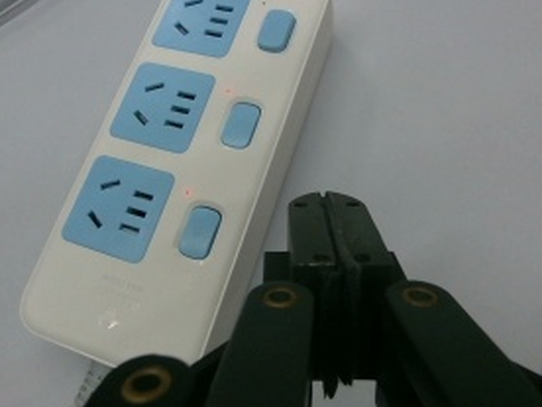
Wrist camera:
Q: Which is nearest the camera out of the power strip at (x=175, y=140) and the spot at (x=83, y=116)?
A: The closer one is the power strip at (x=175, y=140).
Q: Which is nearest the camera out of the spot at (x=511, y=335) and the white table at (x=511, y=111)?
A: The closer one is the spot at (x=511, y=335).
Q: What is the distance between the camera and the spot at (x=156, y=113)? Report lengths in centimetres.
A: Somewhere near 16.6 cm.
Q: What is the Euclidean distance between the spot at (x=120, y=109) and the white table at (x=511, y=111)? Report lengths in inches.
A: That's roughly 6.2 in.
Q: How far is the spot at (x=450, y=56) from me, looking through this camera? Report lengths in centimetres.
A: Approximately 18.4 cm.
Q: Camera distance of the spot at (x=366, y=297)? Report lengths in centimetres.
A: Somewhere near 7.9 cm.
